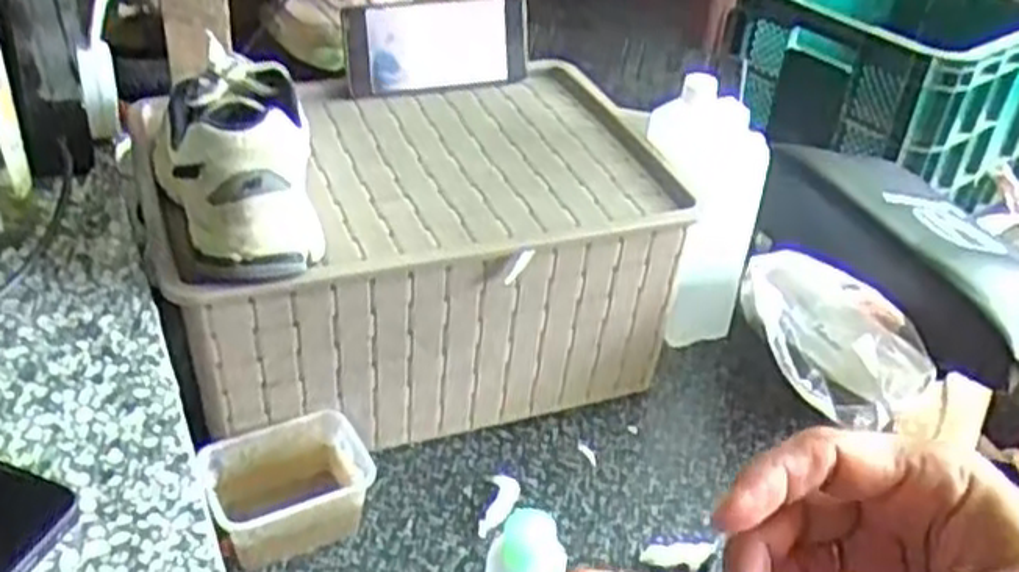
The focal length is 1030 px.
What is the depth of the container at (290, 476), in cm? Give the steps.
Endpoints: (212, 518), (374, 462)
True size: about 11.6 cm
Size in the image = sqrt((374 - 212)^2 + (518 - 462)^2) = 171 px
Distance = focal length * true size / size in the image = 1030 * 11.6 / 171 = 69.9 cm
